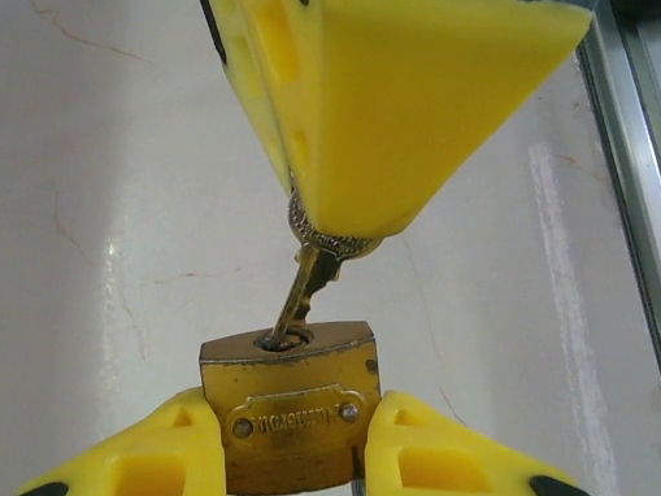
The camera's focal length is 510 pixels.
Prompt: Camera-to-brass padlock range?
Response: roughly 82 millimetres

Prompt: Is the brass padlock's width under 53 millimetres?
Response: yes

